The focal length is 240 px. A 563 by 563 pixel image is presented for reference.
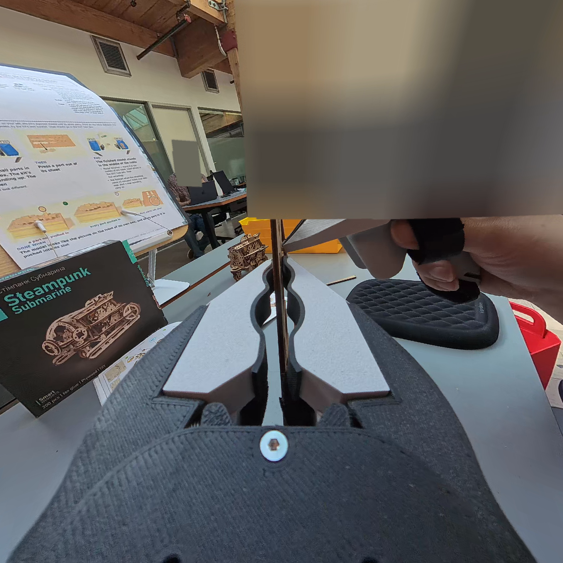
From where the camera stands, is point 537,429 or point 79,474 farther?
point 537,429

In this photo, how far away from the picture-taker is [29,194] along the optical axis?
377 mm

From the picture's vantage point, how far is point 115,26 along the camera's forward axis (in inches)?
141.06

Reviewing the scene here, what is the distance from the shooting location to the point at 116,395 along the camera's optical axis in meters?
0.064

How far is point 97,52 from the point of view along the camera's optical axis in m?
3.447

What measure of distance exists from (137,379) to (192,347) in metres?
0.017

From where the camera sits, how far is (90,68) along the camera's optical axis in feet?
11.089

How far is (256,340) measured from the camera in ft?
0.261

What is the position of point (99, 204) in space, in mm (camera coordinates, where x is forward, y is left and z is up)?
(443, 342, 145)

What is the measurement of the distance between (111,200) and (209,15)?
197.30 inches

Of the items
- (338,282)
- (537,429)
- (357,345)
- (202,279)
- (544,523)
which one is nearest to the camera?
(357,345)

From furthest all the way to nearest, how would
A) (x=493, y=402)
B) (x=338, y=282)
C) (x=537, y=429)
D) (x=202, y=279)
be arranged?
(x=202, y=279) > (x=338, y=282) > (x=493, y=402) > (x=537, y=429)

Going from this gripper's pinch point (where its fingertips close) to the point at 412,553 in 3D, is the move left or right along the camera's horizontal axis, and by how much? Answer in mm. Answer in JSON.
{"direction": "right", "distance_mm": 21}

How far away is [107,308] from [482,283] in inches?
17.59

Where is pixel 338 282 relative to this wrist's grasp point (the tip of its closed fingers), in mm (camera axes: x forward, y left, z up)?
(307, -111, -16)

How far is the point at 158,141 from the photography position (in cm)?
440.7

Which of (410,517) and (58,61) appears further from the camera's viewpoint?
(58,61)

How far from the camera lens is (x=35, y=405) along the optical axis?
301 millimetres

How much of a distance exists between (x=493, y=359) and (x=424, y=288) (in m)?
0.129

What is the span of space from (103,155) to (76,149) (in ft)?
0.129

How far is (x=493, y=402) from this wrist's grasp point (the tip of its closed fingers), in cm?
23.6

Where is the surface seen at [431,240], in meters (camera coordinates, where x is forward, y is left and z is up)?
(0.132, -0.084, 0.023)

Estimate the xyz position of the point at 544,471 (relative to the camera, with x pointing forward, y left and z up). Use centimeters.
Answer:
(16.6, -18.5, -13.3)

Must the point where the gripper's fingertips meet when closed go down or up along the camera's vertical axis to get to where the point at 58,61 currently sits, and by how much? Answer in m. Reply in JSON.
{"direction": "up", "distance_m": 2.857}

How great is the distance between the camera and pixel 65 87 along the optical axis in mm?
474

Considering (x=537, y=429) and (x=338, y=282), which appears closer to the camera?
(x=537, y=429)

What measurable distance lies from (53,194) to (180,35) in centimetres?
601.6
